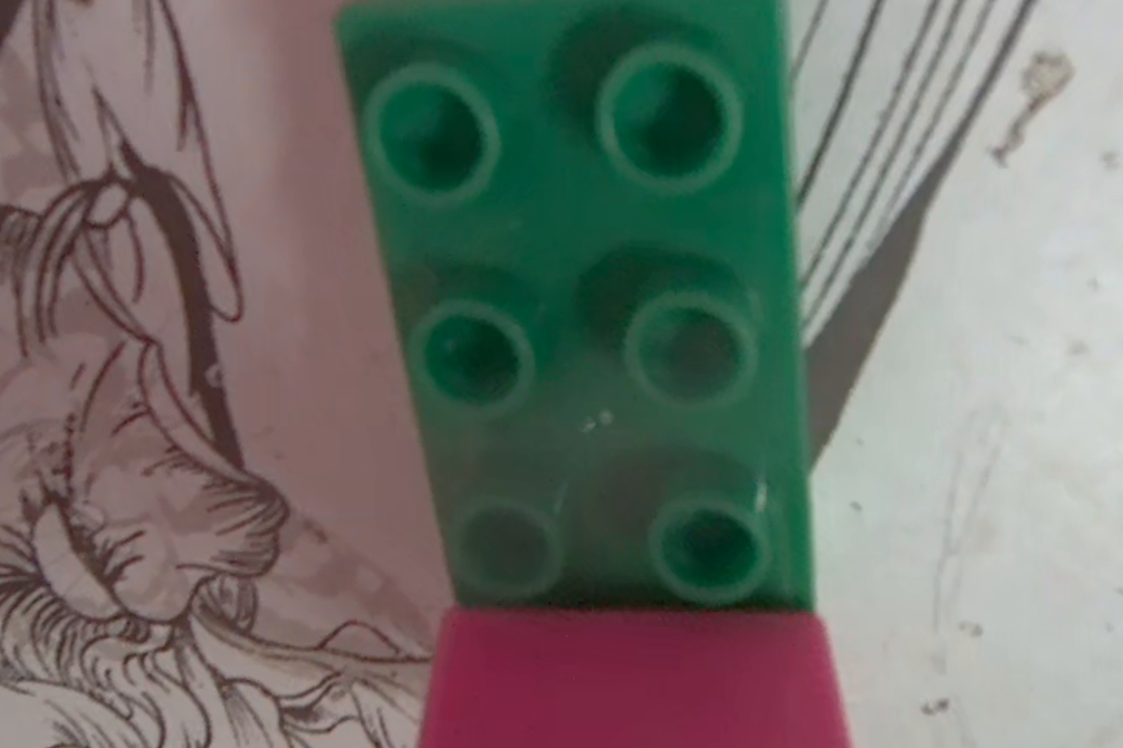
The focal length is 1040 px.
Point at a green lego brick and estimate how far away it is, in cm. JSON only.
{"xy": [564, 81], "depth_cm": 7.1}
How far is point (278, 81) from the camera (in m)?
0.095
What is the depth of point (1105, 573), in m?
0.103
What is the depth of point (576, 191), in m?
0.074
